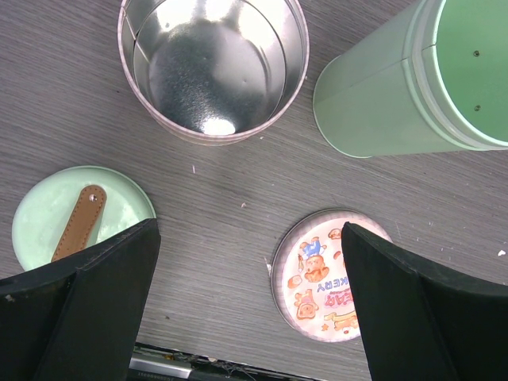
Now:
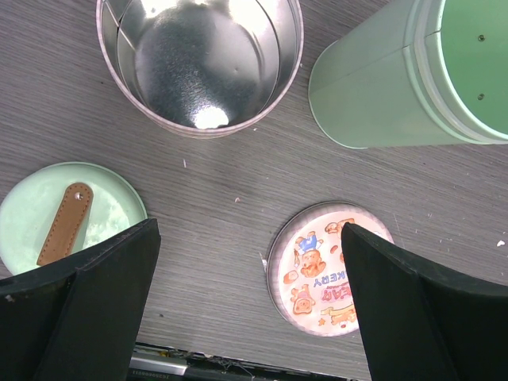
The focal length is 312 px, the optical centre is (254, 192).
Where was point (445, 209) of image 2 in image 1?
[446, 218]
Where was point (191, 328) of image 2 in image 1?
[196, 331]
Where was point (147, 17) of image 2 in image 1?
[161, 31]
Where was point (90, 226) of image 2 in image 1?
[103, 227]
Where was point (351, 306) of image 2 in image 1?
[353, 312]
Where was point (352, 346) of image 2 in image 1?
[355, 353]
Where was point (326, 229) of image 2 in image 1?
[329, 235]
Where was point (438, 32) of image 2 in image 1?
[434, 45]
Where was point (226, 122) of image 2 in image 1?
[233, 131]
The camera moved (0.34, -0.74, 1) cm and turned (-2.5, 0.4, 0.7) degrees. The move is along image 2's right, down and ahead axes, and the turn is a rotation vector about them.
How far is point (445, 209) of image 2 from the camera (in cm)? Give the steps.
Same point in image 1: (446, 218)
Lens distortion: small
Corrected for the turn = (446, 218) rotated by (2.5, -0.4, -0.7) degrees = (443, 202)
Parallax in y = 202 − 209 = -7 px, too small to triangulate
Estimated depth ≈ 33.4 cm
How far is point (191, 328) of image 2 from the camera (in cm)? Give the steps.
Same point in image 1: (196, 331)
Lens distortion: small
Corrected for the turn = (196, 331) rotated by (2.5, -0.4, -0.7) degrees = (196, 316)
Parallax in y = 316 − 328 = -12 px
Pixels from centre = 316 − 192 = 124 px
Depth = (focal length × move down − pixels from centre × move ahead) / parallax = (312 × (-0.74) − 124 × 1) / (-12) = (-230.88 − 124) / (-12) = -354.88 / (-12) = 29.6 cm
